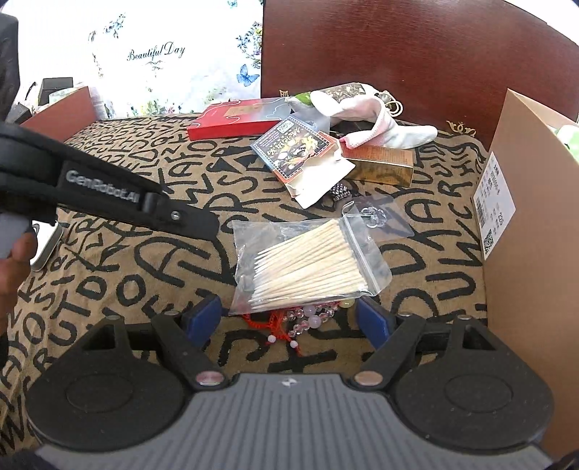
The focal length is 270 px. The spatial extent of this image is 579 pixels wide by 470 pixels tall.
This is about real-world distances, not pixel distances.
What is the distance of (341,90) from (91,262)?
32.9 cm

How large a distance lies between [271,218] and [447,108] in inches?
11.54

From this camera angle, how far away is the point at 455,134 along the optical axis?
12.24 inches

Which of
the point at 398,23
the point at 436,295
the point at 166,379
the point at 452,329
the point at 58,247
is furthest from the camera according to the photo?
the point at 398,23

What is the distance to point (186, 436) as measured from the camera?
37 mm

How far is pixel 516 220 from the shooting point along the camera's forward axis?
0.421 ft

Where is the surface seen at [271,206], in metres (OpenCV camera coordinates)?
(-0.017, -0.026, 0.237)

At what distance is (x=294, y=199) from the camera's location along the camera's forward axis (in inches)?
9.49

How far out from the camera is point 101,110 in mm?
539

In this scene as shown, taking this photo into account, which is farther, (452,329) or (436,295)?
(436,295)

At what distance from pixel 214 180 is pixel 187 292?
13.6cm

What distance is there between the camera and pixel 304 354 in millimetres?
142

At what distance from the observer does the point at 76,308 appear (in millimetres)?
157

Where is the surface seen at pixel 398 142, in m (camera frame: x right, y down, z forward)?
(0.123, -0.107, 0.278)

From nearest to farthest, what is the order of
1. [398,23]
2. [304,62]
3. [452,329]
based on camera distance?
[452,329]
[398,23]
[304,62]

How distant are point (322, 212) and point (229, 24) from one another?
0.342 meters

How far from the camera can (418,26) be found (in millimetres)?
238

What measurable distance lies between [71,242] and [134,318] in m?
0.133

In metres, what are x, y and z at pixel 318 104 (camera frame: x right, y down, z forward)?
(0.032, -0.148, 0.278)

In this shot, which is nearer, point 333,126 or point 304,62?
point 333,126

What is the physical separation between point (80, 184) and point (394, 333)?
110mm

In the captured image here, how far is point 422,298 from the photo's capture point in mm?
159

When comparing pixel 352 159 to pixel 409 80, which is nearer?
pixel 352 159
